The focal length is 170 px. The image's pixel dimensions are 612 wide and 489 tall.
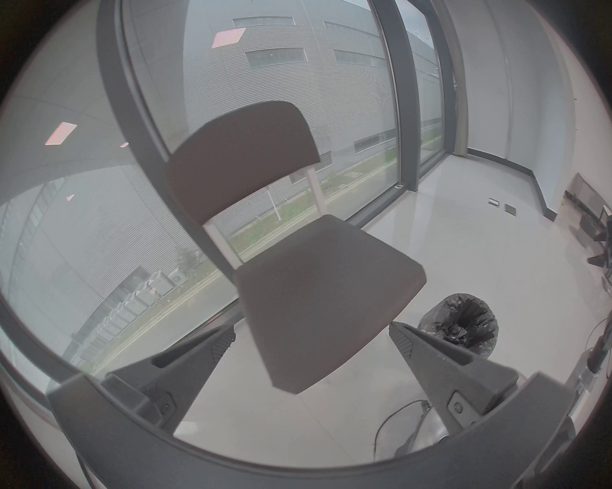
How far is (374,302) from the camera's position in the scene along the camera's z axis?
0.924 ft

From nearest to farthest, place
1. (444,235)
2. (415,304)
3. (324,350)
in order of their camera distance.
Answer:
(324,350), (415,304), (444,235)

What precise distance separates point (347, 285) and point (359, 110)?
988 mm

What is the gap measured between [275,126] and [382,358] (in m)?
0.807

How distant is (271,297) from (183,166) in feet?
1.121

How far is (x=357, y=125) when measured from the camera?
0.804 metres

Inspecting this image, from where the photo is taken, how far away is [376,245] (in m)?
0.382

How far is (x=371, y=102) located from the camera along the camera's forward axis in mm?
781

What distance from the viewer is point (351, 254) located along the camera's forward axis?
37.9 centimetres

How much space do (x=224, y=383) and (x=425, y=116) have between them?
2599 mm

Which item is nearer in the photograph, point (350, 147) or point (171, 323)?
point (171, 323)

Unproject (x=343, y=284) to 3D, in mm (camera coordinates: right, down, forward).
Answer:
(74, 79, 326)

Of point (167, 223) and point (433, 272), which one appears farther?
point (433, 272)

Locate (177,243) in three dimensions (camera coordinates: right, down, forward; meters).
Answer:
(-0.480, -0.010, 0.513)

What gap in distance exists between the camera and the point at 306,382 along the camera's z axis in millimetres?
216

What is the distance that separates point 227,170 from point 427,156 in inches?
83.96

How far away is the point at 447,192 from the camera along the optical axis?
1132 mm

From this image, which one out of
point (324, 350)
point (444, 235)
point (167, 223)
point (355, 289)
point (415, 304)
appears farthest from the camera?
point (444, 235)

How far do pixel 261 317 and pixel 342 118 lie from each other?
96.5 centimetres

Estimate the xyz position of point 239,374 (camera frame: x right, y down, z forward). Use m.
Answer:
(-0.304, 0.579, 0.588)

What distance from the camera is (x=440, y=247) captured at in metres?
0.790

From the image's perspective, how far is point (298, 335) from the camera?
0.273m

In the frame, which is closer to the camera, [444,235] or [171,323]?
[171,323]
